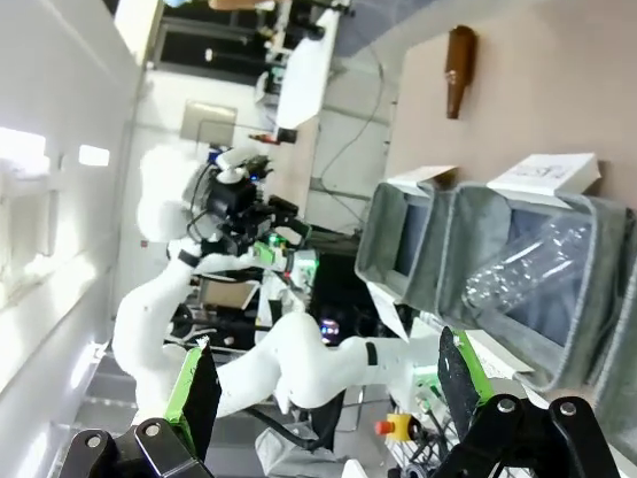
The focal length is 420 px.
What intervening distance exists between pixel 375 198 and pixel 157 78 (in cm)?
535.3

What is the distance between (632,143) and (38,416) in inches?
147.14

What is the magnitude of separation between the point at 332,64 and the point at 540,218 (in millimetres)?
1576

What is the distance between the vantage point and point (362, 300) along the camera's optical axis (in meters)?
1.965

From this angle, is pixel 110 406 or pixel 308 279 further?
pixel 110 406

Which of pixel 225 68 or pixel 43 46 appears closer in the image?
pixel 43 46

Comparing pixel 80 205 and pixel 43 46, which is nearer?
pixel 43 46

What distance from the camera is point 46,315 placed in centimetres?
277.1

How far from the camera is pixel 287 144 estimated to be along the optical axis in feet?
7.265

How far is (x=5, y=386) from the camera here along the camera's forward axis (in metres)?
2.064

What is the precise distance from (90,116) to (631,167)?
421.8 cm

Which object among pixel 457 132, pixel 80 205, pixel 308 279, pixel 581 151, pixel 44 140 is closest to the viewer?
pixel 581 151

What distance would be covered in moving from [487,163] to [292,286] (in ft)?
4.921

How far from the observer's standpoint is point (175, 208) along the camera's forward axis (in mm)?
678

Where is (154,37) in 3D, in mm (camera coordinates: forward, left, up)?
(5056, 2283, 2831)

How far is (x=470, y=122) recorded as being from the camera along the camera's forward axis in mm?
703

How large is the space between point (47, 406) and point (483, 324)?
3616mm

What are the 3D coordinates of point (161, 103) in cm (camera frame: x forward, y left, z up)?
(527.9, 216.4, 187.3)

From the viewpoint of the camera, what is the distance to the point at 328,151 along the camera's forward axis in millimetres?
1986

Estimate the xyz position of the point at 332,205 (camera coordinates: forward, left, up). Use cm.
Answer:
(204.4, -6.8, 16.7)

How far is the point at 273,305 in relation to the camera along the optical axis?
2.248 metres

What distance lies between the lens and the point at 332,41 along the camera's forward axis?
69.26 inches

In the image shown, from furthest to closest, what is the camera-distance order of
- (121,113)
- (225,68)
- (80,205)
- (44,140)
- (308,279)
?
(225,68) → (121,113) → (80,205) → (44,140) → (308,279)
